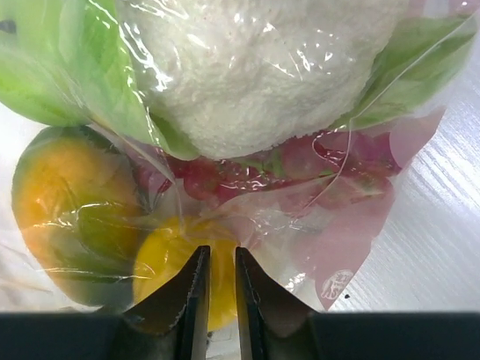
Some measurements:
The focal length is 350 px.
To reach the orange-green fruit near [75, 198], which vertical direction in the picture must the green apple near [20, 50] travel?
down
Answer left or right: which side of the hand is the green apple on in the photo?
left
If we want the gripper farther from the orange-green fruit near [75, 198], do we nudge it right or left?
right
